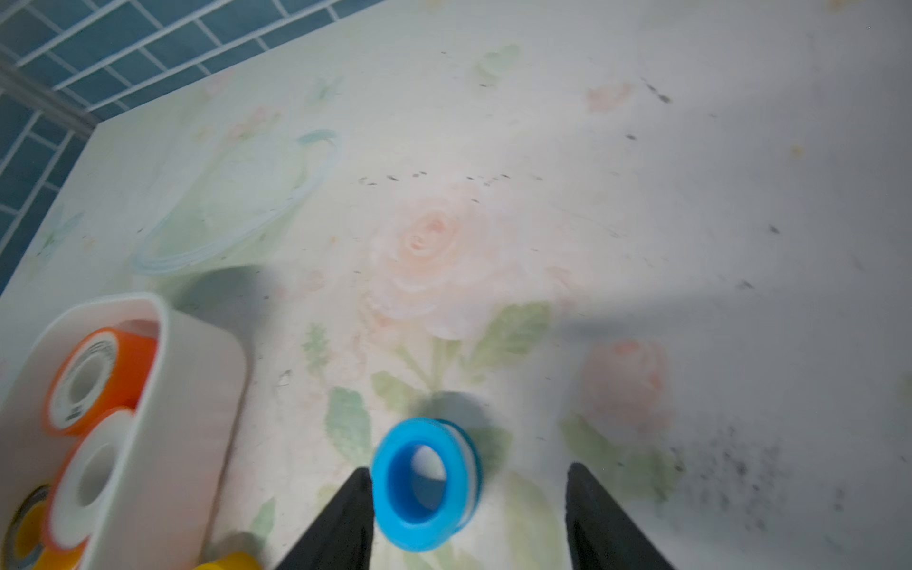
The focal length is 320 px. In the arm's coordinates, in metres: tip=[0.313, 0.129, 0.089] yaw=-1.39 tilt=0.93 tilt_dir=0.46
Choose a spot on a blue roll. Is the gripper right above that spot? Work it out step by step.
Blue roll: pixel (416, 527)
Going straight down, the gripper lands at: (515, 465)
Offset right in the picture ~ -0.042 m
Offset up in the picture ~ -0.023 m
Picture right, in the arm's axes = (cos(yaw), sin(yaw)) = (cos(-1.39), sin(-1.39)) = (0.180, -0.984)
Picture up, in the arm's axes = (-sin(yaw), cos(yaw)) = (0.984, 0.180)
Move = offset right * picture right + offset up * picture up = -0.042 * (0.180, -0.984) + (-0.023) * (0.984, 0.180) = (-0.030, 0.037) m
Target = tip + move = (0.313, 0.129) + (-0.030, 0.037) = (0.283, 0.166) m
Length of the move = sqrt((-0.030)**2 + 0.037**2) = 0.048 m
Lined up (within 0.02 m)? 0.048 >= 0.02, so no
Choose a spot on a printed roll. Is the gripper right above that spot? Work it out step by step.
Printed roll: pixel (99, 381)
Going straight down, the gripper lands at: (515, 465)
Offset right in the picture ~ -0.279 m
Offset up in the picture ~ 0.045 m
Picture right, in the arm's axes = (cos(yaw), sin(yaw)) = (cos(-1.39), sin(-1.39)) = (0.180, -0.984)
Picture up, in the arm's axes = (-sin(yaw), cos(yaw)) = (0.984, 0.180)
Move = offset right * picture right + offset up * picture up = -0.279 * (0.180, -0.984) + 0.045 * (0.984, 0.180) = (-0.006, 0.283) m
Target = tip + move = (0.313, 0.129) + (-0.006, 0.283) = (0.307, 0.412) m
Length of the move = sqrt((-0.006)**2 + 0.283**2) = 0.283 m
Lined up (within 0.02 m)? 0.283 >= 0.02, so no
